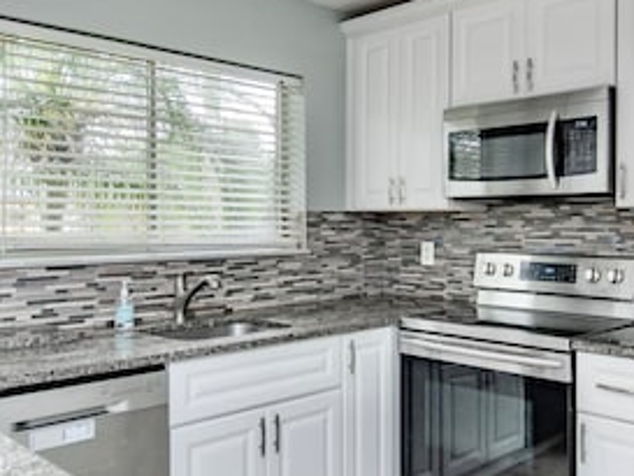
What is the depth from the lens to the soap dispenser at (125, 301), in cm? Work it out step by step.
Edges: (125, 277), (125, 331)
Actual span across the line of sight ≈ 20.4 cm
Span in the image = 331 − 277 = 54 px
Focal length ≈ 710 px
Distance from the camera = focal length × actual span / span in the image = 710 × 20.4 / 54 = 268.2 cm
